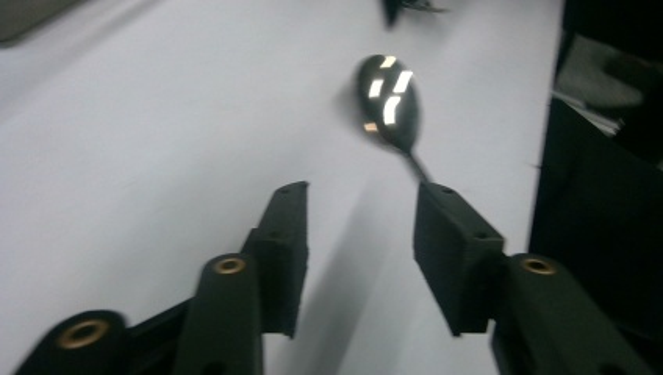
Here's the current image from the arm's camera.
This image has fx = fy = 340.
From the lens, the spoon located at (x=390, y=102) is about 16cm away.
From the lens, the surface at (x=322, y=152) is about 16cm away.
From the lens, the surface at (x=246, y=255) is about 7cm away.
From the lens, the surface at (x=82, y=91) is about 16cm away.
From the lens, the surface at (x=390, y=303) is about 13cm away.
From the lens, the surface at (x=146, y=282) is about 12cm away.
